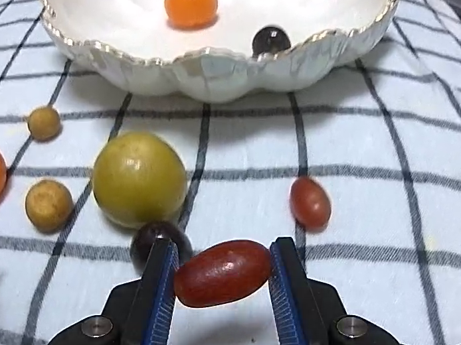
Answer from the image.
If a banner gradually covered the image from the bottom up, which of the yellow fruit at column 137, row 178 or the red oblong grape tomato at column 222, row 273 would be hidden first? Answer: The red oblong grape tomato.
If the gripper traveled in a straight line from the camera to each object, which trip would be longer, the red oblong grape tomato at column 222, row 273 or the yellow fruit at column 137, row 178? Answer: The yellow fruit.
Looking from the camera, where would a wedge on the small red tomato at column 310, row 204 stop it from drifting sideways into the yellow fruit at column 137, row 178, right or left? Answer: Left.
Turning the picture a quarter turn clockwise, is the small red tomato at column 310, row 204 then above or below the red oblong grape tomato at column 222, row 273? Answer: Below.
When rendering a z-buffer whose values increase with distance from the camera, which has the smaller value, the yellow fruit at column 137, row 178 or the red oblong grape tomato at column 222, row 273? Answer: The red oblong grape tomato.
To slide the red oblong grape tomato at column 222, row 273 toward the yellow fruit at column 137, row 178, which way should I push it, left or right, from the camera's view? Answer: Left.
